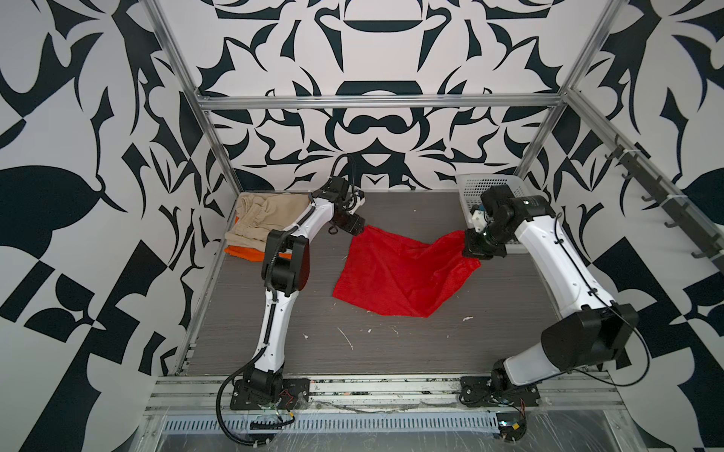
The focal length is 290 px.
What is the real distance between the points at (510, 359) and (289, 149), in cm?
99.4
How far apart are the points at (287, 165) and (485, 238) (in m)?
0.84
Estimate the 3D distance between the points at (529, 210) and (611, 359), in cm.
27.2
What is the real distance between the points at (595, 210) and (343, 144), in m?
0.85
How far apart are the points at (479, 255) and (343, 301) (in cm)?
44.8
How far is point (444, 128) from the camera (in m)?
1.07
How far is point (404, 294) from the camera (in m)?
0.91
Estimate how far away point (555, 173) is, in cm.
100.5
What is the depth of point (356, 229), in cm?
96.2
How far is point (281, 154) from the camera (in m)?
1.15
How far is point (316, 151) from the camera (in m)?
1.14
